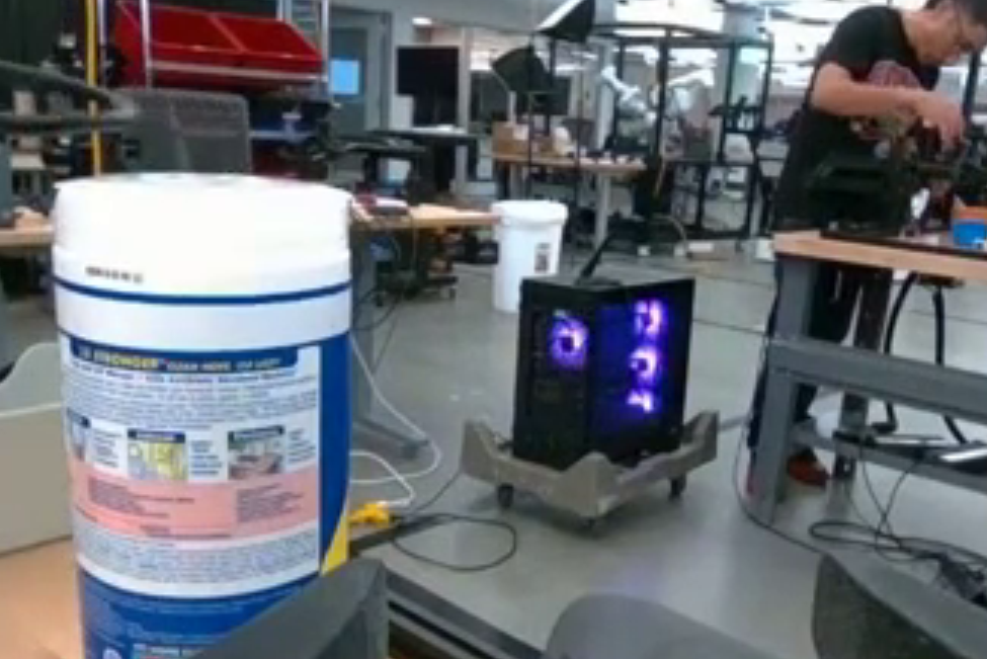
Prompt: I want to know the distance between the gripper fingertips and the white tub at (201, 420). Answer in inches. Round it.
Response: about 10in

